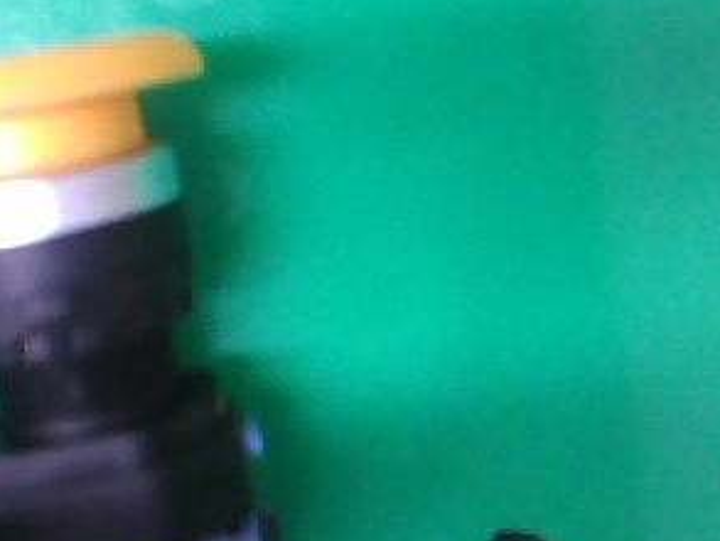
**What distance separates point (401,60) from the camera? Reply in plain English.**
That's 6.3 inches.

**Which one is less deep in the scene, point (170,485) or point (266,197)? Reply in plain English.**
Going with point (170,485).

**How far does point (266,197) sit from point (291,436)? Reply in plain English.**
About 1.3 inches.

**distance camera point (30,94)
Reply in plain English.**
4.5 inches or so.

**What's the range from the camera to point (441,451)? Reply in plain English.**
6.5 inches from the camera.

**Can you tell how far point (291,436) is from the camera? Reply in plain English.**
Maybe 6.4 inches.

